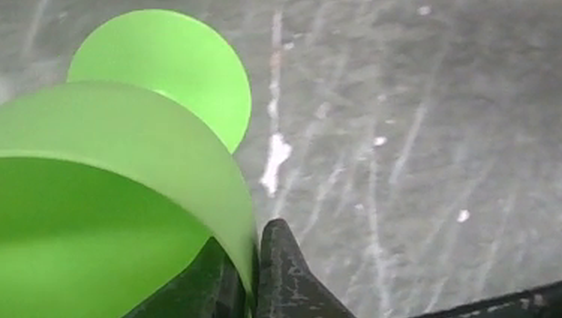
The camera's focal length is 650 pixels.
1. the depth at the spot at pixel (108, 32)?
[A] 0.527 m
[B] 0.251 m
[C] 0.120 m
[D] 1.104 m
[B]
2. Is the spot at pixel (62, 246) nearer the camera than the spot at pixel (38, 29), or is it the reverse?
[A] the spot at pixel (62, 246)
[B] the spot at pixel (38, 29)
[A]
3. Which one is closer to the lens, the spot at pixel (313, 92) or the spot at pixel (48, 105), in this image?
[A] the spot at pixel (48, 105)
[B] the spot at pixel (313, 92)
[A]
